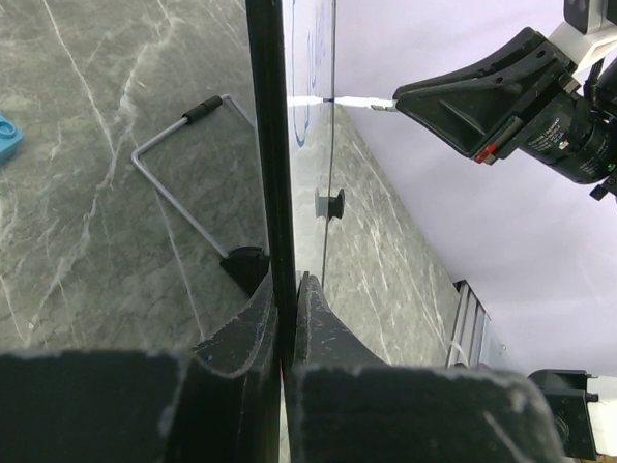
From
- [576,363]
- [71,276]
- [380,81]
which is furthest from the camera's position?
[576,363]

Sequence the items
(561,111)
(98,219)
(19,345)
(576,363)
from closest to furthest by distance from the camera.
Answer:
(19,345) < (98,219) < (561,111) < (576,363)

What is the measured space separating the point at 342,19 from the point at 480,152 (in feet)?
1.211

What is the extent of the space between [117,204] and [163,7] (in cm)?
23.1

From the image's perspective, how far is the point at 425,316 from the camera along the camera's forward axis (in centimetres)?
54.3

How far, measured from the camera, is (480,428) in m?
0.031

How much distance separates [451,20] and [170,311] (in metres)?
0.525

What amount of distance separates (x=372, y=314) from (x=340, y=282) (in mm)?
58

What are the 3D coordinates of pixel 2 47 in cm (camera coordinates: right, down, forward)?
(-19.4, -11.7, 25.6)

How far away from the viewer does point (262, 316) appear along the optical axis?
0.102m

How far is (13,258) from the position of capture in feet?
0.702

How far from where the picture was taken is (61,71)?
28.0cm

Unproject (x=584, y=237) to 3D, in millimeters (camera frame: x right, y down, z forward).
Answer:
(414, 9, 599)

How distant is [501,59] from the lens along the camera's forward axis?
1.078 feet

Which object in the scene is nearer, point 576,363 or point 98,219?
point 98,219

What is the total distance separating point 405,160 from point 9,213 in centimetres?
54.3

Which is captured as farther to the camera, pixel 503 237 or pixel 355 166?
pixel 503 237

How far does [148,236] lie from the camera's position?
0.919ft

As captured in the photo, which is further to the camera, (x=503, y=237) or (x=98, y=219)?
(x=503, y=237)

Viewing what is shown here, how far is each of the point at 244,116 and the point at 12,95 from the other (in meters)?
0.208

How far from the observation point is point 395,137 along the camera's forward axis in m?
0.636

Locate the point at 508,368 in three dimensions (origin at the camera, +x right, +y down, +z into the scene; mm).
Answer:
(344, 235, 685)

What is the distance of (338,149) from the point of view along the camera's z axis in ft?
1.795
